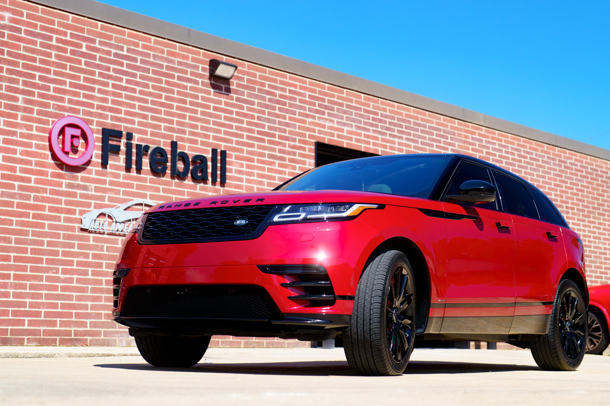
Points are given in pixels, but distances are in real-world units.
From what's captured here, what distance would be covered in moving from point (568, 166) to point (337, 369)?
50.5 ft

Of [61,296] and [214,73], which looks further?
[214,73]

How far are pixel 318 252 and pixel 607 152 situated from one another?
60.4 ft

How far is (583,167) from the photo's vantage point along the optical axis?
2034 cm

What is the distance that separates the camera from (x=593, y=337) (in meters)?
13.1

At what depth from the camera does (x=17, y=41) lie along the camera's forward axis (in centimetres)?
1100

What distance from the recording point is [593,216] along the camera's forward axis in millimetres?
20244

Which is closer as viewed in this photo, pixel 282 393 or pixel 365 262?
pixel 282 393

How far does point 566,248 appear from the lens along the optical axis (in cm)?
771

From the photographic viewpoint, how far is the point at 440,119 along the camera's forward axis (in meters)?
17.0

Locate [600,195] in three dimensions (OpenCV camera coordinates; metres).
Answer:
(7.86, -0.21, 20.64)

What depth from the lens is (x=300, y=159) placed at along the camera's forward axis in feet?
46.4

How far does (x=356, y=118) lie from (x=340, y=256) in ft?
34.3

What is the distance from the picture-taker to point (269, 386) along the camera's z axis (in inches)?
164

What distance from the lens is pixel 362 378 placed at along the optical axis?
4983 mm

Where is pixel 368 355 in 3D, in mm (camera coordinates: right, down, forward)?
(411, 991, 5075)

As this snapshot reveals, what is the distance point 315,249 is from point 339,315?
441 millimetres

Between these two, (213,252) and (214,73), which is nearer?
(213,252)

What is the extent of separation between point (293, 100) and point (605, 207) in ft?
35.0

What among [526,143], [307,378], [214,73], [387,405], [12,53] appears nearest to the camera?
[387,405]

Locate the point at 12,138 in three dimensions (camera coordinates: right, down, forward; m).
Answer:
(-3.96, -0.88, 10.77)

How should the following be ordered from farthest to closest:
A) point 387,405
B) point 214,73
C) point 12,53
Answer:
point 214,73 > point 12,53 > point 387,405

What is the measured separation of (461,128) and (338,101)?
3840mm
